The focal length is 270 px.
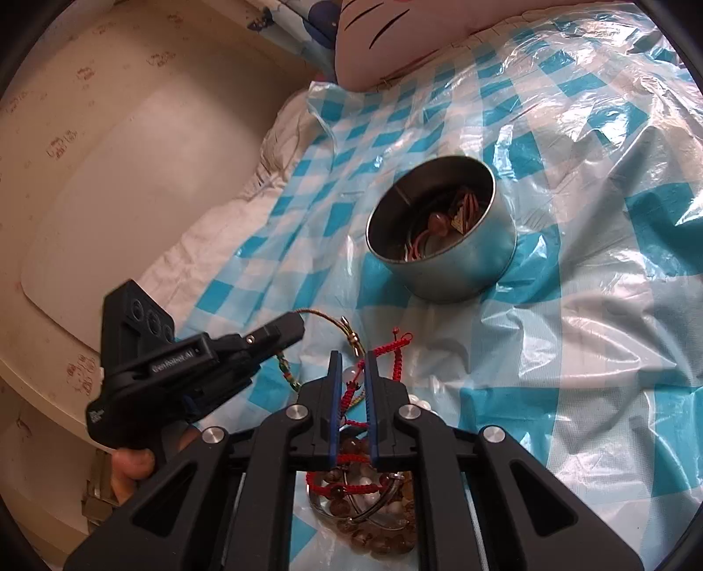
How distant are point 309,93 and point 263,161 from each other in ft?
0.97

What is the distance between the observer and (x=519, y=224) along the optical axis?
6.32 inches

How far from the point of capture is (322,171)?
0.51 metres

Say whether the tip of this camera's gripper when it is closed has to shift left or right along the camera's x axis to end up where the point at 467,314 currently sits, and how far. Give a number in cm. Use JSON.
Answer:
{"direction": "right", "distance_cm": 6.9}

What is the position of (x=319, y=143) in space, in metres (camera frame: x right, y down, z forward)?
(-0.080, -0.356, 0.562)

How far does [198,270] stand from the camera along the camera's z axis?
0.42 meters

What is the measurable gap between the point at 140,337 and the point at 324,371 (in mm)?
149

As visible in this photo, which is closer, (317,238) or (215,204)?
(317,238)

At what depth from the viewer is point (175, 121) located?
0.63 m

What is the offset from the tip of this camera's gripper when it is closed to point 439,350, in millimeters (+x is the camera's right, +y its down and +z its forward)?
(52, -2, 29)

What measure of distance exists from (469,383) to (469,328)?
34mm

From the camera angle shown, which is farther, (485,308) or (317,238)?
(317,238)

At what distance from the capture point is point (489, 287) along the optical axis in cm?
15.5

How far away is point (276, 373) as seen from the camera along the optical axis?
10.25 inches

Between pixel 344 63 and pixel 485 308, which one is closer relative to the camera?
pixel 485 308

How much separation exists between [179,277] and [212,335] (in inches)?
7.27

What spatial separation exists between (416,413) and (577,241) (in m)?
0.14

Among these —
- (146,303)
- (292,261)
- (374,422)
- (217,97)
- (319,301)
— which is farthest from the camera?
(217,97)

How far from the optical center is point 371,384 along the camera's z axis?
9.8 cm

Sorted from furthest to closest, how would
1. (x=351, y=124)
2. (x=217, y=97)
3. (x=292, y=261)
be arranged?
(x=217, y=97) > (x=351, y=124) > (x=292, y=261)

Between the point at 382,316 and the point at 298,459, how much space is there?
14.7 centimetres

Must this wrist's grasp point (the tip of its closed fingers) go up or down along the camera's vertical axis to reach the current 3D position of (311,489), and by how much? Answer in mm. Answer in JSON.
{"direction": "down", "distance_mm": 70}

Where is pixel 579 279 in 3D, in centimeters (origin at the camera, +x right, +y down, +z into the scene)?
(12.6, -0.9, 11.1)

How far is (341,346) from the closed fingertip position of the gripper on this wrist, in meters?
0.09

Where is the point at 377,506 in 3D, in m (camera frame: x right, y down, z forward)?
(0.011, 0.097, 0.096)

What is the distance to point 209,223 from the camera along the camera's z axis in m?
0.56

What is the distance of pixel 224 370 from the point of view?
0.523ft
